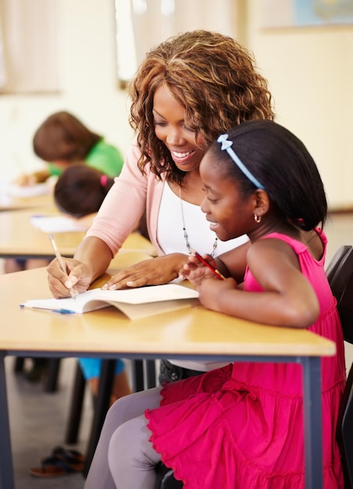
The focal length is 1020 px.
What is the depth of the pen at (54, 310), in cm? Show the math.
Edges: (19, 306), (74, 313)
Real size across the view ~ 9.5 cm
Apparent size = sqrt((74 - 19)**2 + (313 - 306)**2) = 55 px
Depth = focal length * real size / apparent size = 1020 * 9.5 / 55 = 176.2 cm
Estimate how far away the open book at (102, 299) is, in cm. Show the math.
Edges: (22, 307), (198, 295)
Real size across the view ~ 30.7 cm
Apparent size = sqrt((198 - 22)**2 + (307 - 295)**2) = 176 px
Depth = focal length * real size / apparent size = 1020 * 30.7 / 176 = 177.9 cm
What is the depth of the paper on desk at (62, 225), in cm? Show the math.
Edges: (32, 224), (84, 224)
Real size across the view ~ 14.8 cm
Apparent size = 84 - 32 = 52 px
Depth = focal length * real size / apparent size = 1020 * 14.8 / 52 = 290.3 cm
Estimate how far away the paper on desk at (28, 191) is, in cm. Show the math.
Edges: (6, 191), (50, 190)
Real size across the view ~ 18.3 cm
Apparent size = sqrt((50 - 6)**2 + (191 - 190)**2) = 44 px
Depth = focal length * real size / apparent size = 1020 * 18.3 / 44 = 424.2 cm
